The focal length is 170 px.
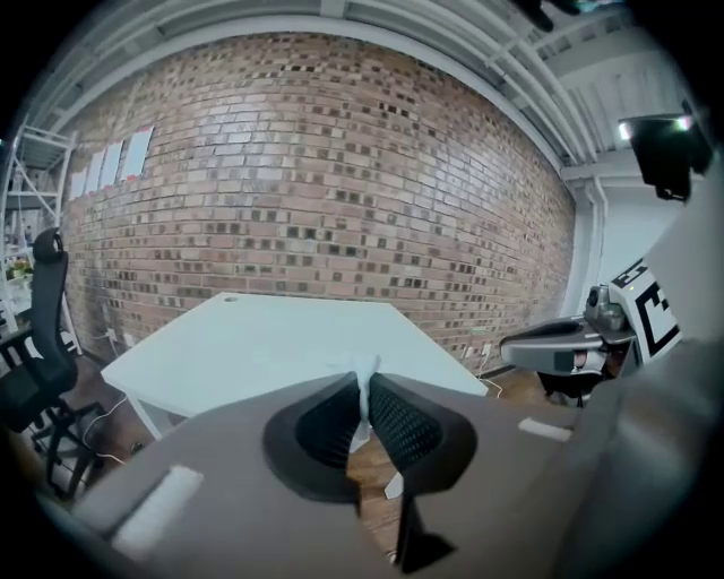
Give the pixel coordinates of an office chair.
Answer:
(44, 338)

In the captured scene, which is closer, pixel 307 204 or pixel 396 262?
pixel 307 204

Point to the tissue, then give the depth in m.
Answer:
(365, 396), 0.096 m

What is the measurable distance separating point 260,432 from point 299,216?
76.4cm

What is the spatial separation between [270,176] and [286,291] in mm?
510

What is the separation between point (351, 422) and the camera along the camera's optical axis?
0.272ft

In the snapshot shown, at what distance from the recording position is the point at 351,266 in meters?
0.777

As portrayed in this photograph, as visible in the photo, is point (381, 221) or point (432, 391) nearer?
point (432, 391)

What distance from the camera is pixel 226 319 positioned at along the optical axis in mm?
433

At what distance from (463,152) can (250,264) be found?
1310 millimetres

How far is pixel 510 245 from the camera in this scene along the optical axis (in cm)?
101.4

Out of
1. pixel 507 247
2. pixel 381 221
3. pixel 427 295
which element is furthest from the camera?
pixel 507 247

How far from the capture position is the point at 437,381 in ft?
1.030

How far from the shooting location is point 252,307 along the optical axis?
0.555 meters

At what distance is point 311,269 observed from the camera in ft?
2.420

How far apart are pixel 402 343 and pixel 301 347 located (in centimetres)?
27.1

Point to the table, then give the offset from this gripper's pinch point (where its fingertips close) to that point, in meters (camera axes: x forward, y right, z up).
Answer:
[272,346], offset (0.250, -0.217, -0.080)

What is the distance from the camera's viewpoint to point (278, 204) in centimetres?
63.8

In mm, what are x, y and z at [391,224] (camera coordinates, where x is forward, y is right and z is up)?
(774, 145, 311)

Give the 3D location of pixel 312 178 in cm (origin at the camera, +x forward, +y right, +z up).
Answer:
(64.4, -21.1, 48.2)
